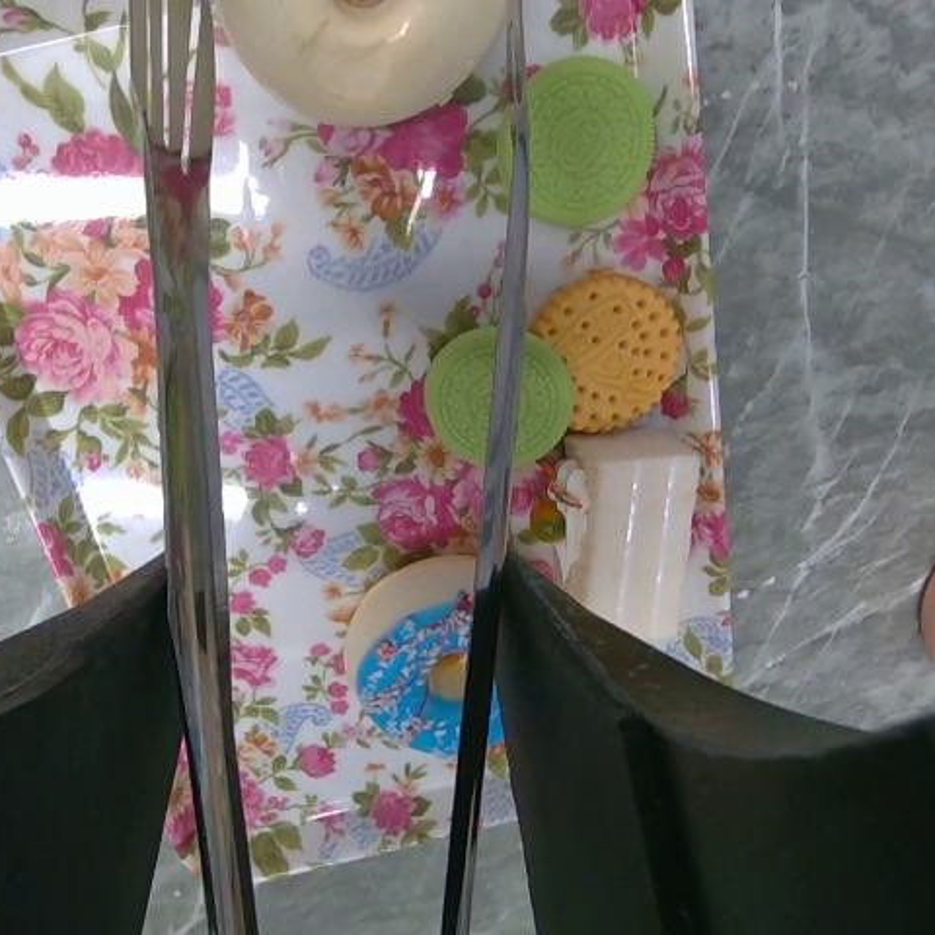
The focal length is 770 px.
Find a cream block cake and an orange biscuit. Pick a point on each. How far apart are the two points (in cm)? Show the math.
Cream block cake: at (634, 528), depth ≈ 23.3 cm
Orange biscuit: at (608, 349), depth ≈ 23.0 cm
Difference across the image ≈ 5.5 cm
Depth difference = 23.3 − 23.0 = 0.3 cm
Distance = √(difference across the image² + depth difference²) = √(5.5² + 0.3²) = 5.5 cm
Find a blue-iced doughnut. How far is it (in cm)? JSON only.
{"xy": [410, 678], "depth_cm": 23.9}
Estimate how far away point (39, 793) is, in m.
0.08
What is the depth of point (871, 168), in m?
0.23
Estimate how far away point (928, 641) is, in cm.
29.1
